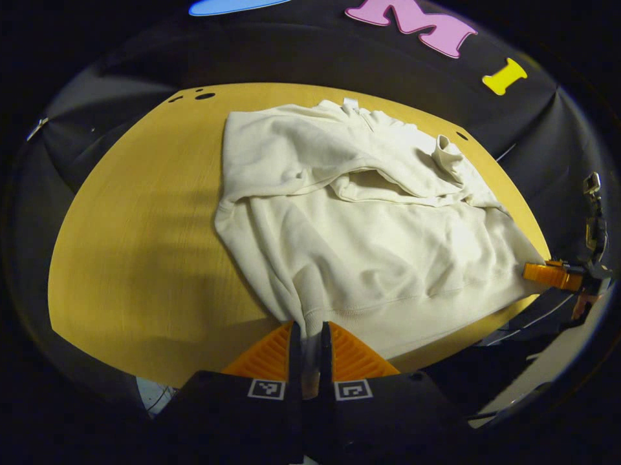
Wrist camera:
* **the garment at (364, 225) depth (meters):** 0.21
* **the worktop at (137, 245) depth (meters):** 0.17
* **point (422, 150) depth (meters):** 0.33
* **point (347, 97) depth (meters):** 0.44
* **point (286, 290) depth (meters):** 0.16
* **point (283, 278) depth (meters):** 0.17
